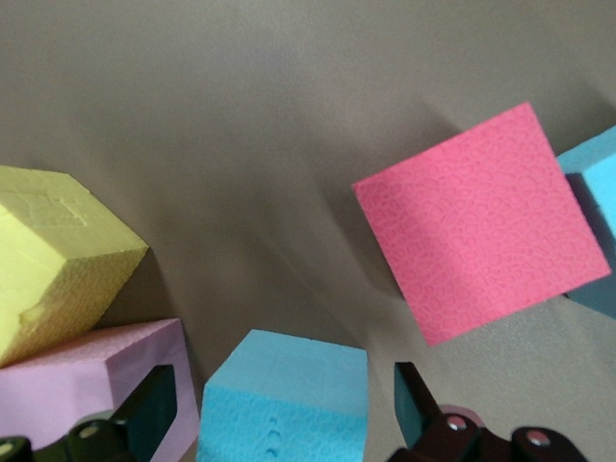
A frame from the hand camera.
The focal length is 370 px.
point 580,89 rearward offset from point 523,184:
48 millimetres
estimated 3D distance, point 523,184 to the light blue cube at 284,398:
103 millimetres
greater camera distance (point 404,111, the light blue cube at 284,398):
Point 404,111
